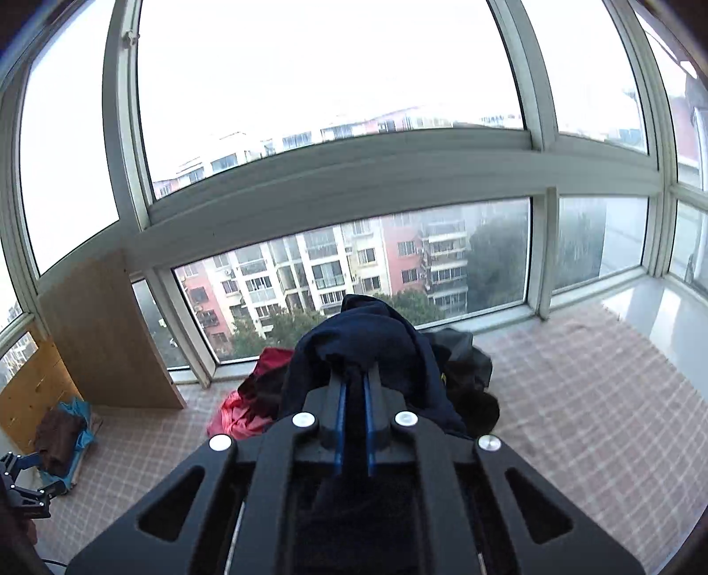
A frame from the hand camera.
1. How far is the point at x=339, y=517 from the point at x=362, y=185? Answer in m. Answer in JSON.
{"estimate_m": 0.43}
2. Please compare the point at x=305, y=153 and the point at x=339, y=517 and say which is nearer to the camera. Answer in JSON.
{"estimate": "point at x=339, y=517"}
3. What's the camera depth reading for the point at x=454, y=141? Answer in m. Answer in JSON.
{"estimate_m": 0.43}
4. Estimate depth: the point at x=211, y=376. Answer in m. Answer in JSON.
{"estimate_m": 0.61}
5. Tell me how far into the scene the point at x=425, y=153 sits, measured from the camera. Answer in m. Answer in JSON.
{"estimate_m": 0.40}
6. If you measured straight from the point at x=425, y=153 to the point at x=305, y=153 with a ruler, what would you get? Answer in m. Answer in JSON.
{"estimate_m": 0.20}
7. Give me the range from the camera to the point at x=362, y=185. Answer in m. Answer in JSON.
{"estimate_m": 0.42}
